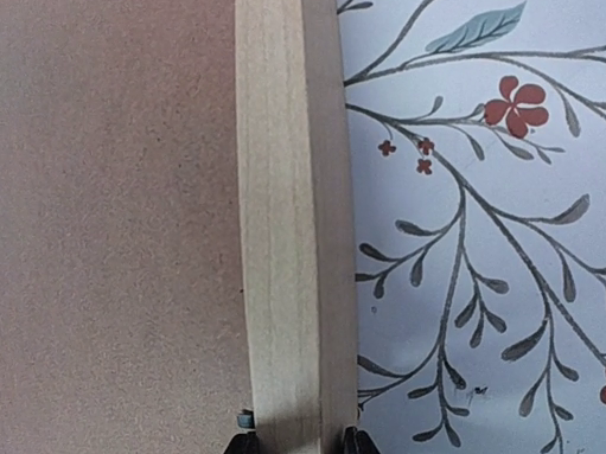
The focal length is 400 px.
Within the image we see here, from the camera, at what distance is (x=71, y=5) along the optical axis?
0.152m

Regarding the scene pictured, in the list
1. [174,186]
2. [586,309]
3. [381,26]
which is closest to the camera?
[586,309]

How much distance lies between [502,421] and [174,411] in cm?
10.3

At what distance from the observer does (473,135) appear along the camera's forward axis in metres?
0.091

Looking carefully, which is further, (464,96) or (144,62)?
(144,62)

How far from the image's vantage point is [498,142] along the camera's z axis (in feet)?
0.289

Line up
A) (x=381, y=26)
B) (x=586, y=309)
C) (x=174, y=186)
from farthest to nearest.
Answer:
(x=174, y=186) → (x=381, y=26) → (x=586, y=309)

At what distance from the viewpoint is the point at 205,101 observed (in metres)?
0.118

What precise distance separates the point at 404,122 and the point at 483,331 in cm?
5.5

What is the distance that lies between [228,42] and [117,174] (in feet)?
0.198

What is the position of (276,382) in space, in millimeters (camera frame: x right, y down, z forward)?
(-6, 34, 85)

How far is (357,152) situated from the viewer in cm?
10.3

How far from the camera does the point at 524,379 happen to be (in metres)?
0.085

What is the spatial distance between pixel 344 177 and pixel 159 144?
0.211 feet

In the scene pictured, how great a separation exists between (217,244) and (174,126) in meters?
0.041

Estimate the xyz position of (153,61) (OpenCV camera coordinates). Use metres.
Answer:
(-0.052, -0.059, 0.128)

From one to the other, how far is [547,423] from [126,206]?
0.476 ft

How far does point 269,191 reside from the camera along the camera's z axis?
0.087 metres

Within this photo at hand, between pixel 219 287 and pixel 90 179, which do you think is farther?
pixel 90 179

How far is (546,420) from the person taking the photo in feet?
0.268

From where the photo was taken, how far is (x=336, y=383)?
8.9 cm

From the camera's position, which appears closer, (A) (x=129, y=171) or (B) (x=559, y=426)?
(B) (x=559, y=426)

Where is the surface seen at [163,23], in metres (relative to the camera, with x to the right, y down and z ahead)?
(-0.049, -0.073, 0.126)
